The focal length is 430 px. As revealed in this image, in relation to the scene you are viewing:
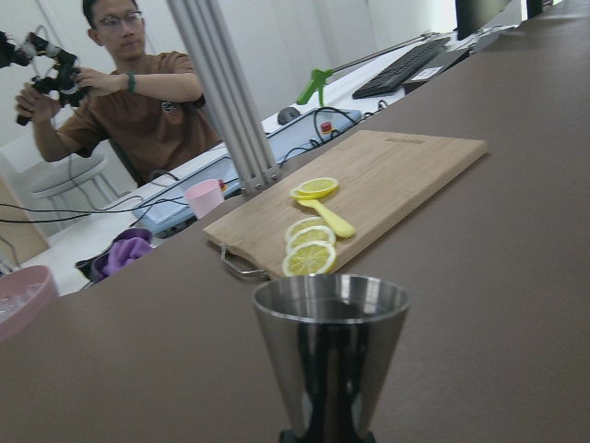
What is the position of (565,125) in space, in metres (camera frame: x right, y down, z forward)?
(0.354, -0.129, 0.559)

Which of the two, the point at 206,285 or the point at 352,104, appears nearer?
the point at 206,285

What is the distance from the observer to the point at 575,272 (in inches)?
13.92

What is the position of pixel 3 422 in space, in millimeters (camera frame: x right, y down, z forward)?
(-312, 212, 454)

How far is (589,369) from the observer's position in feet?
0.927

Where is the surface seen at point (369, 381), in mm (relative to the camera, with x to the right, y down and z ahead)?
(30, 64, 175)

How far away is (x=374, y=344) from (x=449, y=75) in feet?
2.856

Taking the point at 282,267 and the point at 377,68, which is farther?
the point at 377,68

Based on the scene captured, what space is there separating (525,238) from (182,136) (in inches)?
53.14

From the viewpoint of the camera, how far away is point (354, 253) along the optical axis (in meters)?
0.463

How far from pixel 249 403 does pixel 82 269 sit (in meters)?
0.577

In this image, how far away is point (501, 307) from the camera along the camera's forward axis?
0.350m

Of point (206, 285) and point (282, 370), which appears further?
point (206, 285)

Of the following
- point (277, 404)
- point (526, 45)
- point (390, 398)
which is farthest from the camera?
point (526, 45)

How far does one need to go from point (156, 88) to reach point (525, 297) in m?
1.302

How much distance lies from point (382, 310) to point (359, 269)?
248mm

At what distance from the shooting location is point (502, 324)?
1.103 ft

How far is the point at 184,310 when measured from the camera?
1.678 ft

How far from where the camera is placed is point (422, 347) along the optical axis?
0.345 meters

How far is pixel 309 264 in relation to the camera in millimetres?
464

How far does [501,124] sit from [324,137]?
0.515 m

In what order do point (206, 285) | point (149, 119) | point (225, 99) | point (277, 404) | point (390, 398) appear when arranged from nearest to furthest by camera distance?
point (390, 398), point (277, 404), point (206, 285), point (225, 99), point (149, 119)

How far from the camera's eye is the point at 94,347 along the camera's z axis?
51.4 cm
